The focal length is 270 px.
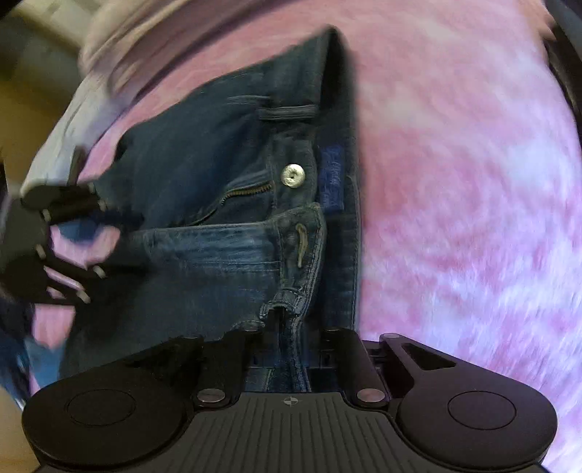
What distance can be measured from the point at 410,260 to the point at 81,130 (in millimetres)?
834

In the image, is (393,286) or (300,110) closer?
(393,286)

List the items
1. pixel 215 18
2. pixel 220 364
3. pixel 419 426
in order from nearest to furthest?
pixel 419 426 < pixel 220 364 < pixel 215 18

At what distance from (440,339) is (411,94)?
21.6cm

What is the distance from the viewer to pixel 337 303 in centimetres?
17.1

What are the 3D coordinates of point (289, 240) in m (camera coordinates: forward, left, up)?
(0.189, 0.001, -0.003)

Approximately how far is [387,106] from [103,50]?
23.55 inches

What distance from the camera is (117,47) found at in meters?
0.38

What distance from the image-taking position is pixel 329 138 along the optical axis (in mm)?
205

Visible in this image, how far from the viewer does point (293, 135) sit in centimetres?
21.8

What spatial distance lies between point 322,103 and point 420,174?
0.342 feet

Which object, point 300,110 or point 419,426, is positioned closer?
point 419,426

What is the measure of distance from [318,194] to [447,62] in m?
0.22

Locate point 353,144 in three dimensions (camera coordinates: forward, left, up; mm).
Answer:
(203, -50, 73)

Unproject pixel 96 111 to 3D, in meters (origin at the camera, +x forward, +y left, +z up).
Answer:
(0.515, 0.501, 0.332)

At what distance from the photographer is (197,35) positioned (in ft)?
1.37

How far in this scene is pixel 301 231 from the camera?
187mm

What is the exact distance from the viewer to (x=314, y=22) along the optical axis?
1.111ft

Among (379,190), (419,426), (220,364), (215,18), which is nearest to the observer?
(419,426)

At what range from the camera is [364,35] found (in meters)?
0.28

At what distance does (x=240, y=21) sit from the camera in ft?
1.38

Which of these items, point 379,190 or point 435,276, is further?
point 379,190

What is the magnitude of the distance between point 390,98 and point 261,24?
1.213 ft
